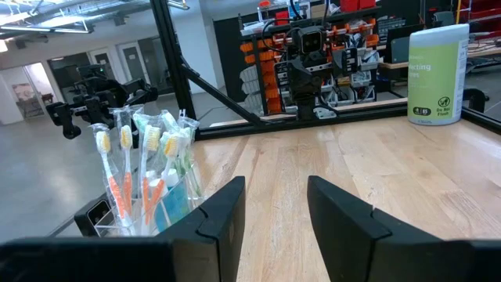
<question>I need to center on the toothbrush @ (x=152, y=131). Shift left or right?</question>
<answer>left</answer>
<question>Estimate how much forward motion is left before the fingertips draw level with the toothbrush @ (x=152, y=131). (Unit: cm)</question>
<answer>19.6 centimeters from the fingertips.</answer>
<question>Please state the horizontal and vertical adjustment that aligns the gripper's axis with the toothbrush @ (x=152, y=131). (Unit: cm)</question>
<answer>You'd move 13.2 centimeters left and 4.1 centimeters down.</answer>
